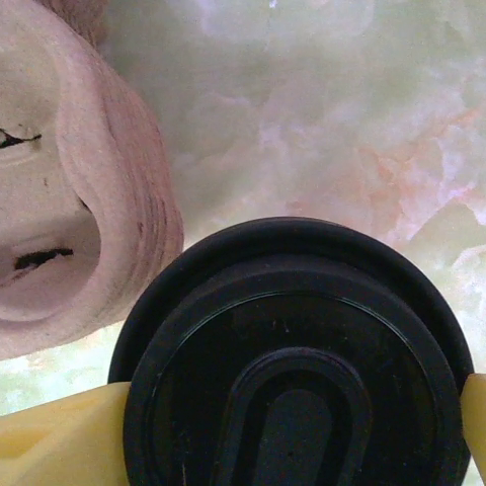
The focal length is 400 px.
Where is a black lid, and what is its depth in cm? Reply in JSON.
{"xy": [306, 359], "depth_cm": 8.2}
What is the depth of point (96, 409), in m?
0.08
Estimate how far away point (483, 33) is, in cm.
20.3
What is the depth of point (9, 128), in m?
0.14
